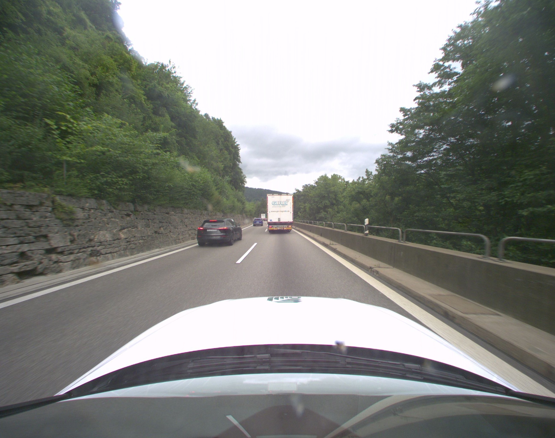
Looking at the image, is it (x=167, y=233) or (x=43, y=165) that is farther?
(x=167, y=233)

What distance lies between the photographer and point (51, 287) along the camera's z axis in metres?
4.75

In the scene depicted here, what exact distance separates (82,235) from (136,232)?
99.6 inches

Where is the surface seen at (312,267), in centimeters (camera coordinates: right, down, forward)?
(96, 152, 645)

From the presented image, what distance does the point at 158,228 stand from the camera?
10.8 m

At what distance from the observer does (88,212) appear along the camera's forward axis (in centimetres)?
710

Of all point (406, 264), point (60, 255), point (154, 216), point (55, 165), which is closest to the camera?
point (406, 264)

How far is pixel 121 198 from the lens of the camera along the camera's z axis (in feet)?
29.2

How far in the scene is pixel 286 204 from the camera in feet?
64.9

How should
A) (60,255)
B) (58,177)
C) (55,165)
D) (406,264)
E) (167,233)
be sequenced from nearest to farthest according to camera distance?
1. (406,264)
2. (60,255)
3. (58,177)
4. (55,165)
5. (167,233)

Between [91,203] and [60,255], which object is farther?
[91,203]

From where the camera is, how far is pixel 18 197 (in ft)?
17.3

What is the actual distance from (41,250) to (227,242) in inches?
258

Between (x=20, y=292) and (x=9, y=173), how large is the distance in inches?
129

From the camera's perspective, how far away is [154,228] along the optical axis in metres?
10.5

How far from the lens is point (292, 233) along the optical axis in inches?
850

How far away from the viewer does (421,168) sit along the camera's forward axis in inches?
501

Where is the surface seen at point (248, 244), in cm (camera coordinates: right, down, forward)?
(-195, 160, 1246)

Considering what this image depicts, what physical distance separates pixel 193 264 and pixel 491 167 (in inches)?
546

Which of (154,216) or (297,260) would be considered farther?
(154,216)

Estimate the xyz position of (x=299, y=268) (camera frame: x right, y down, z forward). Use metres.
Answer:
(0.55, 1.54, 6.33)

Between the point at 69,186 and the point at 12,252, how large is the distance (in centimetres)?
254

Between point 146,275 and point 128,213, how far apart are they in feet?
15.0
